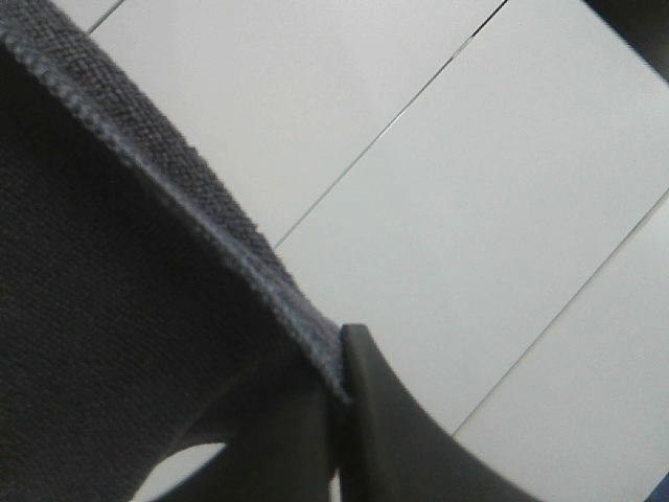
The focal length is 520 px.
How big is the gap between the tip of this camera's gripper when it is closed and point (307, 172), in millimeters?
431

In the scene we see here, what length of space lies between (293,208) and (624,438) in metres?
0.450

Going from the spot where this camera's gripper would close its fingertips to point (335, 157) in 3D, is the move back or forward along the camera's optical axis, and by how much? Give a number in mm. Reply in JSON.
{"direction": "forward", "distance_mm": 423}

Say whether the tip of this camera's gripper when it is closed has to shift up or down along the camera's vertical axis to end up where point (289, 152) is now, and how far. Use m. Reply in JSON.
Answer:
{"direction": "up", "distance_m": 0.114}

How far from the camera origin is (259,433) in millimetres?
76

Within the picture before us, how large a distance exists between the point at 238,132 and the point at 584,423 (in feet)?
1.606

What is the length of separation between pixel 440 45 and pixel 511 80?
0.085 m

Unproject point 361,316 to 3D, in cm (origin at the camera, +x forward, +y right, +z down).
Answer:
(55.8, 2.8, 8.9)

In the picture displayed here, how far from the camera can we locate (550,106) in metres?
0.568

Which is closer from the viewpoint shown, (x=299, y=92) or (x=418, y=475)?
(x=418, y=475)

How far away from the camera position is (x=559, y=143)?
1.870ft

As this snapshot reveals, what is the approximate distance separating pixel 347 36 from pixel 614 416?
0.507 meters

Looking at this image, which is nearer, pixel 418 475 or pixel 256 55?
pixel 418 475

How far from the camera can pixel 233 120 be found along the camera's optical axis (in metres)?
0.529

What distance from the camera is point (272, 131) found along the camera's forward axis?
0.534 metres

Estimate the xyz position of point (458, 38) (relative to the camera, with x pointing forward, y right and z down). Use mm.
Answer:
(558, 131, -206)

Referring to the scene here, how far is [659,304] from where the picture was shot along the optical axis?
0.589m

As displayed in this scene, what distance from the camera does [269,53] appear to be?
533 mm

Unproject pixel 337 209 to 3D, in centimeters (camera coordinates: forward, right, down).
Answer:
(54.7, 0.3, -2.4)

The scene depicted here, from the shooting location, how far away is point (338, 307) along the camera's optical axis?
21.86 inches

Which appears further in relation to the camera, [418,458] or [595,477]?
[595,477]

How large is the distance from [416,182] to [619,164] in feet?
0.747

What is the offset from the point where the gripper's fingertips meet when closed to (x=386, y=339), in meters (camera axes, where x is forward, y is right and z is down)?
(0.440, 0.055, 0.083)

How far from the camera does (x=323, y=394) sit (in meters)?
0.089

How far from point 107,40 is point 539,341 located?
54.6 centimetres
